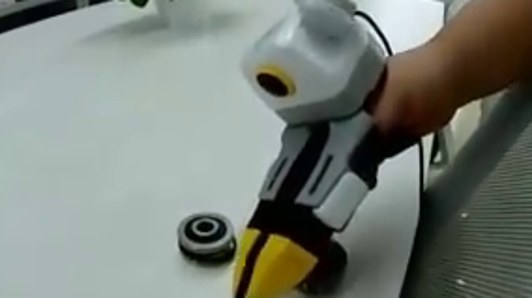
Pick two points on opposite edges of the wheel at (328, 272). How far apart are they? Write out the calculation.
Physical size ≈ 3.7 cm
Endpoints: (312, 295), (344, 251)
Size in the image = sqrt((344 - 312)^2 + (295 - 251)^2) = 54 px
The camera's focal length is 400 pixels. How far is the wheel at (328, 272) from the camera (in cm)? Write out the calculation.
Depth = focal length * physical size / size in the image = 400 * 3.7 / 54 = 27.4 cm
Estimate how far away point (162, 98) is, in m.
0.546
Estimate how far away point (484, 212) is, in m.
0.272
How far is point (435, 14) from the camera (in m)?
1.222
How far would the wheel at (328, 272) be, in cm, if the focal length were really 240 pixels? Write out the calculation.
Depth = focal length * physical size / size in the image = 240 * 3.7 / 54 = 16.4 cm
